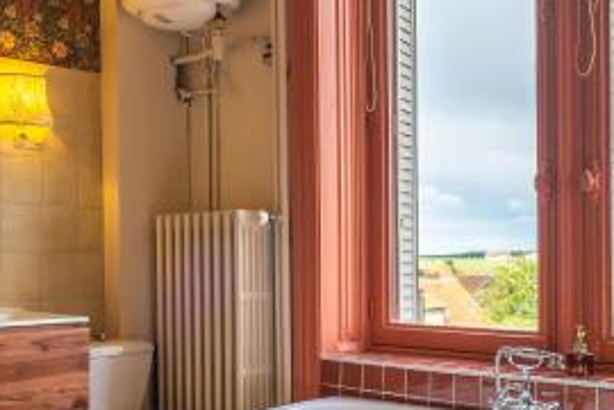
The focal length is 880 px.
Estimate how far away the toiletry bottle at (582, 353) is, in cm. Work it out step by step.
Edges: (580, 324), (580, 376)
Real span ≈ 15.9 cm
Span in the image = 376 − 324 = 52 px
Depth = focal length × real span ÷ span in the image = 880 × 15.9 ÷ 52 = 269.1 cm
